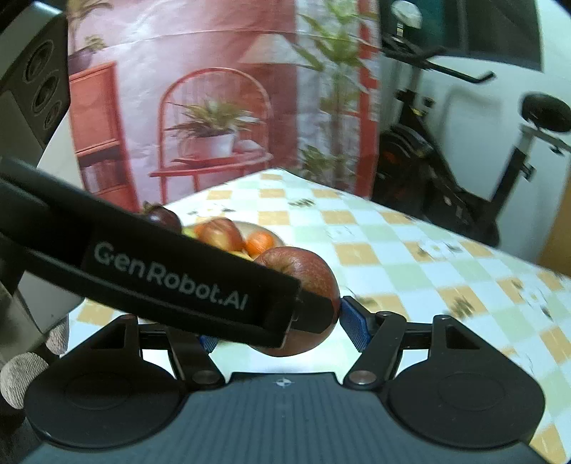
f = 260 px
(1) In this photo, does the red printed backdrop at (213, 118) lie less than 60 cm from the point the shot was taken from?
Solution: no
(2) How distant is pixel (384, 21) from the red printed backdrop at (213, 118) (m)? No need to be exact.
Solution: approx. 1.32 m
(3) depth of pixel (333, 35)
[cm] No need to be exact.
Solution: approx. 81 cm
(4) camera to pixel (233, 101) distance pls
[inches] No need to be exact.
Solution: approx. 33 in
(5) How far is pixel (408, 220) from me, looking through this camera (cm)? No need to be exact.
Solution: approx. 43 cm
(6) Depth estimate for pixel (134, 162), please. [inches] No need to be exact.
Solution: approx. 31 in
